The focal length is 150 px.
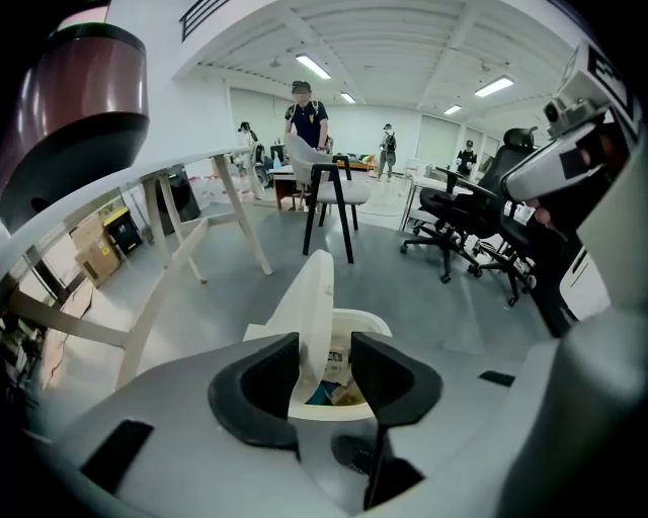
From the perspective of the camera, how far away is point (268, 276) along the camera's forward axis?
0.96 metres

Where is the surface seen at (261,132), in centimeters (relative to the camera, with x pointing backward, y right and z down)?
(-313.5, -166.4, -328.2)

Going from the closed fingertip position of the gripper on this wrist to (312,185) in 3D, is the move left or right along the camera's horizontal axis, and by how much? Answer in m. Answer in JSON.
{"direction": "left", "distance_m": 0.079}

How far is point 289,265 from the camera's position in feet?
3.41

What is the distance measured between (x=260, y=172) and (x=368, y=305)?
364.4 centimetres

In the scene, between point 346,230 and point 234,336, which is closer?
point 234,336

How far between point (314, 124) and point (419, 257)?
1751mm

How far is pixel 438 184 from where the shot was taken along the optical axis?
3.821 feet

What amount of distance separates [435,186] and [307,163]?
1131 millimetres

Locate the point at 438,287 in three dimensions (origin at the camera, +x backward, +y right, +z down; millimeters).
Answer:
(-875, 754, 200)

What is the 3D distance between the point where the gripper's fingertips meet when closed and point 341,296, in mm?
759

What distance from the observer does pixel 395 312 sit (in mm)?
765

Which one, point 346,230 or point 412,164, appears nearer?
point 346,230

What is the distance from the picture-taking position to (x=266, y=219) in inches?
63.97

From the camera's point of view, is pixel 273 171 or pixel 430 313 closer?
pixel 430 313

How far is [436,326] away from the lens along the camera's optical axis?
26.77 inches

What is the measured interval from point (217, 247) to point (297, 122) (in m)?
1.63

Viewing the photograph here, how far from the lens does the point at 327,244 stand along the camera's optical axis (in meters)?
1.23

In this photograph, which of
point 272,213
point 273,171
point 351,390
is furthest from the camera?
point 272,213

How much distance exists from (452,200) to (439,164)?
19.016ft

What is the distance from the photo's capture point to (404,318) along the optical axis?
733mm

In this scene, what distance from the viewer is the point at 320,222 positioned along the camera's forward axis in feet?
4.68

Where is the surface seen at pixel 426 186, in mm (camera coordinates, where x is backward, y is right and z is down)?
(-1106, 868, -615)

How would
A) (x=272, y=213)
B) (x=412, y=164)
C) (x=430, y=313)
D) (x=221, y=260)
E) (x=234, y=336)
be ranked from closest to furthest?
1. (x=234, y=336)
2. (x=430, y=313)
3. (x=221, y=260)
4. (x=272, y=213)
5. (x=412, y=164)

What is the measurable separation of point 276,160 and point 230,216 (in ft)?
3.91

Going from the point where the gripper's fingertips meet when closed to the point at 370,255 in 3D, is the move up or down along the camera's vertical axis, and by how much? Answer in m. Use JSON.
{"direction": "up", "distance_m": 0.072}

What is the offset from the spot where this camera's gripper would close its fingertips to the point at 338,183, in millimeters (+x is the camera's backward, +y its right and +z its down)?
(-612, 57, -428)
